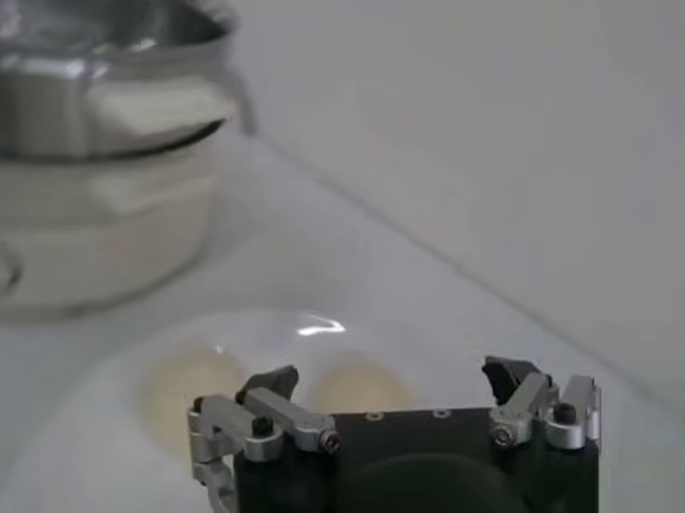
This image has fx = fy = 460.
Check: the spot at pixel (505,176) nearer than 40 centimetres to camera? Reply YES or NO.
NO
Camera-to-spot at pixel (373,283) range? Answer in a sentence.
Seen from the camera, the spot at pixel (373,283) lies at a depth of 54.0 centimetres.
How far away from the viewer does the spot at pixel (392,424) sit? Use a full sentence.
The distance from the camera to the spot at pixel (392,424) comes out to 15.6 centimetres.
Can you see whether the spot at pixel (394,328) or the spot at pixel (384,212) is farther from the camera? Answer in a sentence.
Between the spot at pixel (394,328) and the spot at pixel (384,212), the object deeper in the scene is the spot at pixel (384,212).
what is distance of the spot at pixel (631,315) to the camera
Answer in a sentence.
From the lens, the spot at pixel (631,315) is about 49.0 centimetres away.
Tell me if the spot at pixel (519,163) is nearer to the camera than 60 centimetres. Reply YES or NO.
YES
